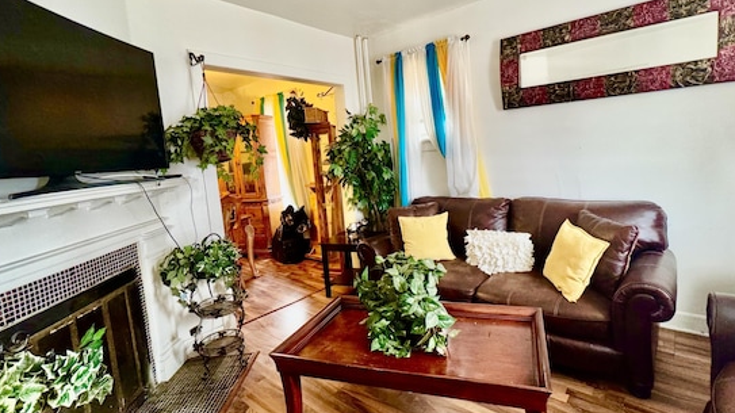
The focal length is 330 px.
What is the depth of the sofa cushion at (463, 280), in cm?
223.4
